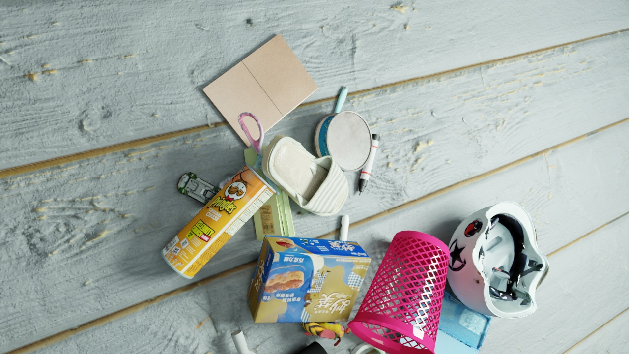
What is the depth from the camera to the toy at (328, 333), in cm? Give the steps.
Opposite edges: (301, 322), (341, 338)
Actual size parallel to the image plane ≈ 8.7 cm
Size in the image = sqrt((341 - 301)^2 + (338 - 322)^2) = 43 px
Focal length ≈ 450 px
Depth = focal length * actual size / size in the image = 450 * 8.7 / 43 = 91.0 cm
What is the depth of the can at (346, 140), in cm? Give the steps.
Opposite edges: (344, 110), (344, 171)
Actual size parallel to the image plane ≈ 12.9 cm
Size in the image = 171 - 110 = 61 px
Depth = focal length * actual size / size in the image = 450 * 12.9 / 61 = 95.2 cm
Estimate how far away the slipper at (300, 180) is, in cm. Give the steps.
Opposite edges: (270, 141), (342, 206)
Actual size parallel to the image plane ≈ 18.8 cm
Size in the image = sqrt((342 - 270)^2 + (206 - 141)^2) = 97 px
Depth = focal length * actual size / size in the image = 450 * 18.8 / 97 = 87.2 cm
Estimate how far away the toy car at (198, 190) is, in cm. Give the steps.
Opposite edges: (179, 178), (213, 197)
Actual size parallel to the image plane ≈ 7.2 cm
Size in the image = sqrt((213 - 179)^2 + (197 - 178)^2) = 39 px
Depth = focal length * actual size / size in the image = 450 * 7.2 / 39 = 83.1 cm
